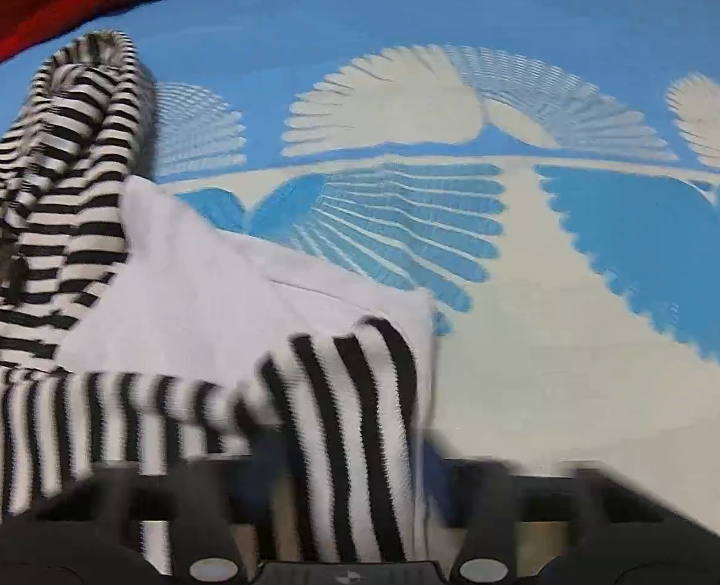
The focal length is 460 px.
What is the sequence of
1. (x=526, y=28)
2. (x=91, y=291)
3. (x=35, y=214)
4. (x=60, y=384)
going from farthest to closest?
1. (x=526, y=28)
2. (x=35, y=214)
3. (x=91, y=291)
4. (x=60, y=384)

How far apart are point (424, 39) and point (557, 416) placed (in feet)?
1.09

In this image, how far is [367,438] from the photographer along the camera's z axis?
0.445ft

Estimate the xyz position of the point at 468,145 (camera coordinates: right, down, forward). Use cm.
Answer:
(6.6, -9.1, 26.5)

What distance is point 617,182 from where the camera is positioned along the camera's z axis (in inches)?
9.70

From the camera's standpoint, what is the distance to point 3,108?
38.3 cm

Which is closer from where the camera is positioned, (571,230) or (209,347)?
(209,347)

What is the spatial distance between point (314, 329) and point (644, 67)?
0.41 metres

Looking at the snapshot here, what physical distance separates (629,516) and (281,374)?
11.2 cm

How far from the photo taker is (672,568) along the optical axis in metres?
0.05

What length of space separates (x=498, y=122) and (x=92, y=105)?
0.28 metres

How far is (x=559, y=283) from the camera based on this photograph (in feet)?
0.67

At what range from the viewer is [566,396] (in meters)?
0.17

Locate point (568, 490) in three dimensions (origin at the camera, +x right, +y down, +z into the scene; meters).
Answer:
(0.041, 0.037, 0.076)

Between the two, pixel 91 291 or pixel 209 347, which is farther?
pixel 91 291

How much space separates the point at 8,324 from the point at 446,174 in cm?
25.9

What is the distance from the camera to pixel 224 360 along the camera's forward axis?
17.7cm

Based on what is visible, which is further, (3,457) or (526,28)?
(526,28)

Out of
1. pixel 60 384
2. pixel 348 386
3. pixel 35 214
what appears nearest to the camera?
pixel 348 386

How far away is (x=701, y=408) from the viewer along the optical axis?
0.534 ft

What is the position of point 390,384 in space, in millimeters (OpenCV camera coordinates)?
(10, 29, 143)

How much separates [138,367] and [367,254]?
118mm

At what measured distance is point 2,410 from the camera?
0.16 m
